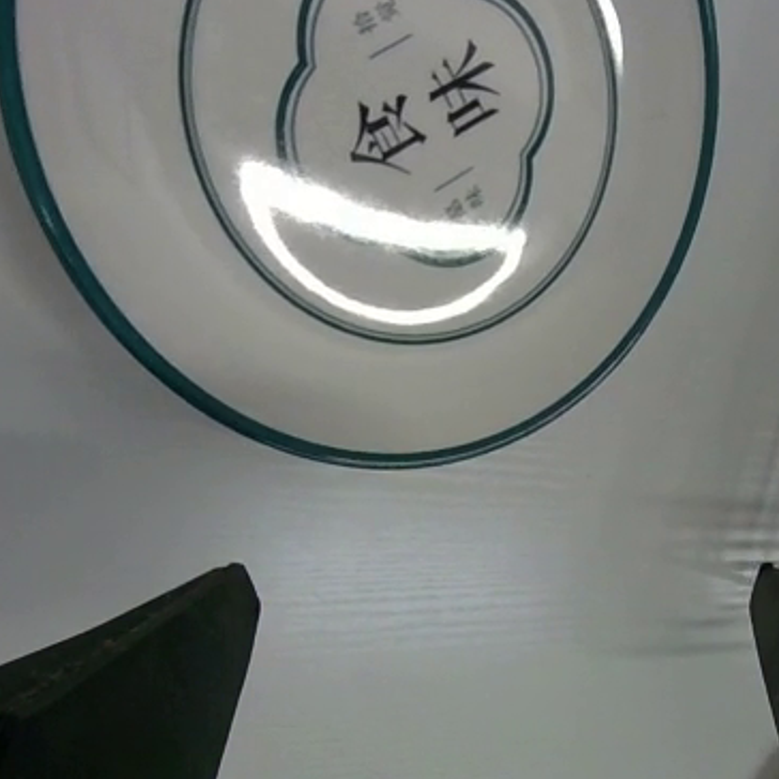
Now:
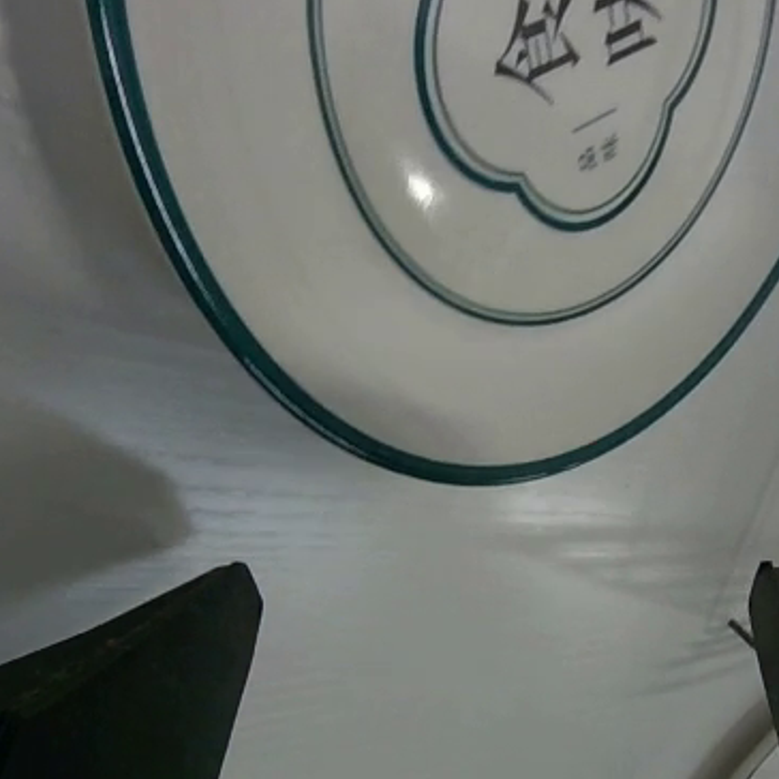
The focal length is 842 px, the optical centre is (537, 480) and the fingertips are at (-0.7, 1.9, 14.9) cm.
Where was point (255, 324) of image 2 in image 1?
[178, 361]
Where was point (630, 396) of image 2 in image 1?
[548, 387]
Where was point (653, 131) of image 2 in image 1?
[516, 177]
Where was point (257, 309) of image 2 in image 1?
[185, 351]
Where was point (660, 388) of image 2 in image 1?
[572, 378]
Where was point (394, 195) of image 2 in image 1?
[287, 261]
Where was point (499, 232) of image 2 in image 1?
[386, 276]
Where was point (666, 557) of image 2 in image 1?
[653, 523]
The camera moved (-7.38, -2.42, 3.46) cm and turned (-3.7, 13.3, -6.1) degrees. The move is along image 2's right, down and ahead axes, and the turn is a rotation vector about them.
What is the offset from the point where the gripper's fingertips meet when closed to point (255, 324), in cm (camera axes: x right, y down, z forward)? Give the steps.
Match in image 1: (178, 361)
Lens distortion: small
With the camera's turn undone = (178, 361) rotated by (3.7, -13.3, 6.1) degrees = (-69, 229)
Parallax in x = -69 - 255 = -324 px
Pixels from centre = -69 - 537 = -606 px
Depth = (focal length * move right - pixels from centre * move ahead) / parallax = (842 * (-7.38) - (-606) * 3.46) / (-324) = (-6213.96 - (-2096.76)) / (-324) = -4117.2 / (-324) = 12.7 cm
Right of the camera = (x - centre x) * depth / focal length = (255 - 537) * 12.7 / 842 = -4.3 cm
Down from the camera = (y - centre y) * depth / focal length = (324 - 480) * 12.7 / 842 = -2.4 cm
From the fingertips = (right, down, depth) - fingertips = (-4.3, -2.4, 12.7) - (-0.7, 1.9, 14.9) = (-3.6, -4.3, -2.2) cm
Between the fingers? no
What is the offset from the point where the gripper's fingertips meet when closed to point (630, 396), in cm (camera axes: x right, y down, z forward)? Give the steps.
Match in image 1: (548, 387)
Lens distortion: small
With the camera's turn undone = (548, 387) rotated by (3.7, -13.3, 6.1) degrees = (362, 320)
Parallax in x = 362 - 630 = -268 px
Pixels from centre = 362 - 537 = -175 px
Depth = (focal length * move right - pixels from centre * move ahead) / parallax = (842 * (-7.38) - (-175) * 3.46) / (-268) = (-6213.96 - (-605.5)) / (-268) = -5608.46 / (-268) = 20.9 cm
Right of the camera = (x - centre x) * depth / focal length = (630 - 537) * 20.9 / 842 = 2.3 cm
Down from the camera = (y - centre y) * depth / focal length = (396 - 480) * 20.9 / 842 = -2.1 cm
From the fingertips = (right, down, depth) - fingertips = (2.3, -2.1, 20.9) - (-0.7, 1.9, 14.9) = (3.0, -4.0, 6.0) cm
Between the fingers? no
